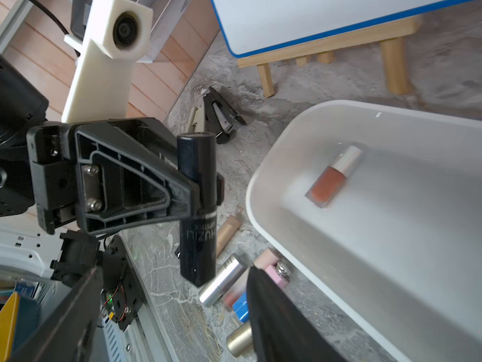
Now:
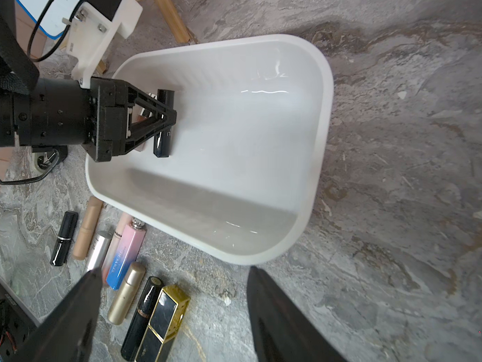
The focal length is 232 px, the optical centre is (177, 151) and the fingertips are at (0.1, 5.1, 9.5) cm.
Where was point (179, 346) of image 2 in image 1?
out of view
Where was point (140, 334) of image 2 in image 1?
out of view
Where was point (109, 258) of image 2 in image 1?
[240, 286]
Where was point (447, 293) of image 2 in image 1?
out of view
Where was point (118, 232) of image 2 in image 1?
[257, 265]
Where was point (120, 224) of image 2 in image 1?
[261, 259]
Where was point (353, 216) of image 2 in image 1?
out of view
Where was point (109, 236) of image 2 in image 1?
[243, 264]
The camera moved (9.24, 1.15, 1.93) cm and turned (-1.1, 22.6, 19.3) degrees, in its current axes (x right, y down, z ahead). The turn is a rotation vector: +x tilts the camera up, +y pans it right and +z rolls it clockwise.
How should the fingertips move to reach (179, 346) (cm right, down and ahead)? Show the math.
In image 1: out of view, so can't triangulate
Estimated depth ≈ 23.1 cm
Right of the camera ≈ 0.3 cm
Down from the camera ≈ 18.1 cm
From the fingertips = (right, down, depth) - fingertips = (0.3, 18.1, 23.1) - (0.1, 5.1, 9.5) = (0.2, 13.0, 13.6) cm
Would the fingertips close on that exact spot? no
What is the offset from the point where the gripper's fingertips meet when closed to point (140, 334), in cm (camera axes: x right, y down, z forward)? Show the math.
In image 1: out of view, so can't triangulate
Estimated depth ≈ 24.2 cm
Right of the camera ≈ -3.8 cm
Down from the camera ≈ 17.8 cm
From the fingertips = (right, down, depth) - fingertips = (-3.8, 17.8, 24.2) - (0.1, 5.1, 9.5) = (-3.9, 12.7, 14.7) cm
Would the fingertips close on that exact spot? no
